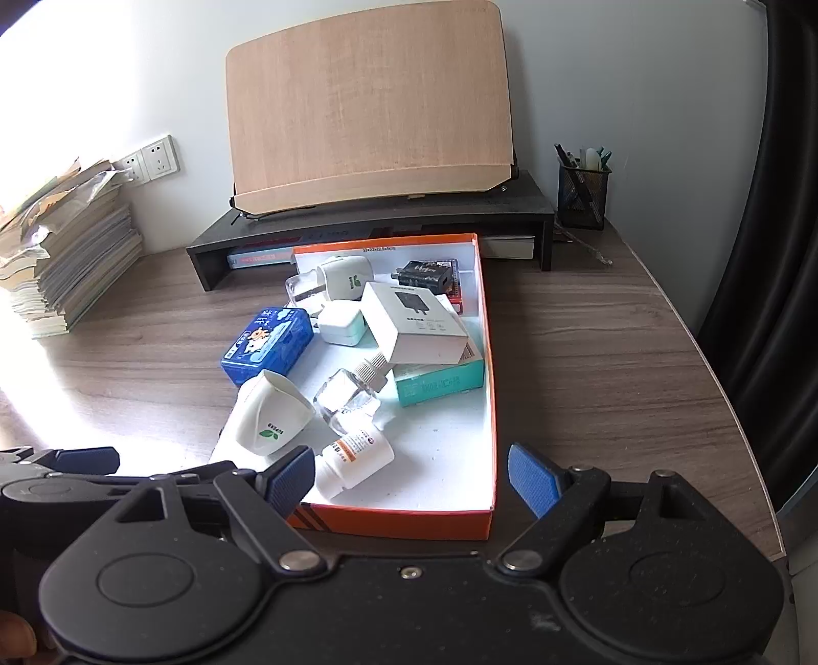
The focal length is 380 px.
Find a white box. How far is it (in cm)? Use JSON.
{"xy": [413, 329], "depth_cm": 25.8}
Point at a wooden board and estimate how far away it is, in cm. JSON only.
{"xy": [387, 100], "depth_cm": 39.9}
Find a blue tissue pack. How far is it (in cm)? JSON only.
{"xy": [274, 340], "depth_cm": 33.5}
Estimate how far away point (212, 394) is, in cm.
34.1
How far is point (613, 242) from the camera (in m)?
0.478
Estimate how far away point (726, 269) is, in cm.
53.9
